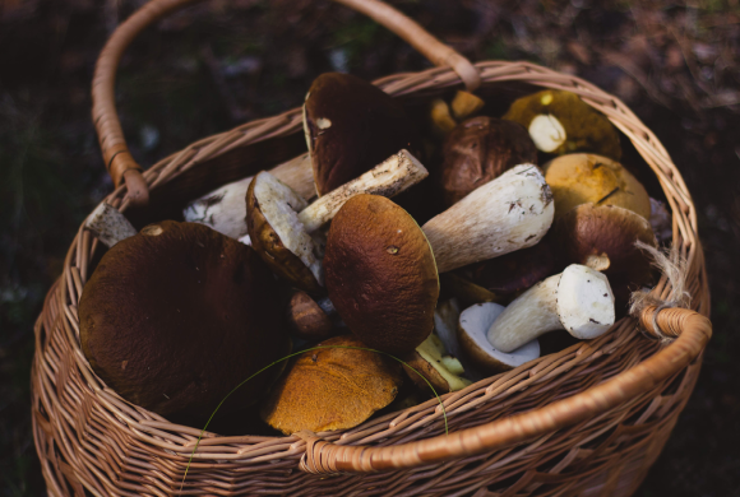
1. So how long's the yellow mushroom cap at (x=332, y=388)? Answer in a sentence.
The physical length of the yellow mushroom cap at (x=332, y=388) comes to roughly 8.2cm.
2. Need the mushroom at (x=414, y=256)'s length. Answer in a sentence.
The longest measurement of the mushroom at (x=414, y=256) is around 13.3cm.
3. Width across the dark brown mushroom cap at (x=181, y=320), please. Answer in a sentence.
The dark brown mushroom cap at (x=181, y=320) is roughly 12.3cm across.
